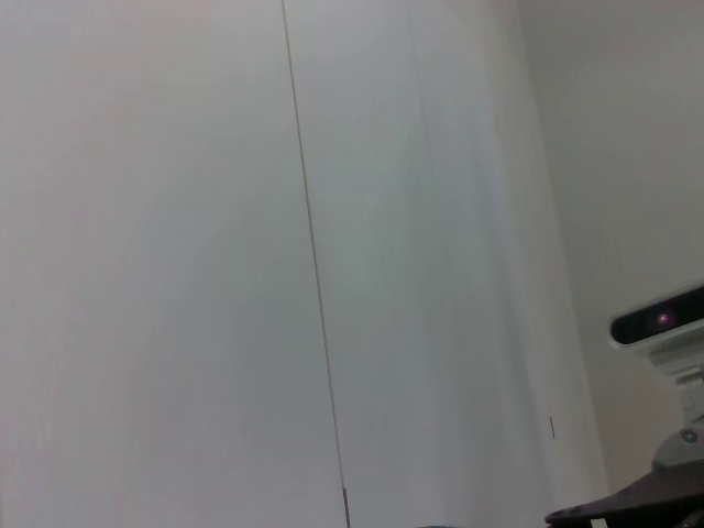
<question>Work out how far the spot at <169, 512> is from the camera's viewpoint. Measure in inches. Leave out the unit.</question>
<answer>20.7</answer>
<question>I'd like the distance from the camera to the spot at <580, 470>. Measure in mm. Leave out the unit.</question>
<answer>1440</answer>
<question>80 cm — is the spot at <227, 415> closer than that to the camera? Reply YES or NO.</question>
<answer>YES.</answer>
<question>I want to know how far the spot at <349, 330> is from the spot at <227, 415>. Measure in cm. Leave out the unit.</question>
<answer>22.9</answer>
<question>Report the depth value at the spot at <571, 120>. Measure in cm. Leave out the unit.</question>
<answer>177.4</answer>
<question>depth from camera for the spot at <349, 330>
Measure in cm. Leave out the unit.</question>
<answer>78.8</answer>
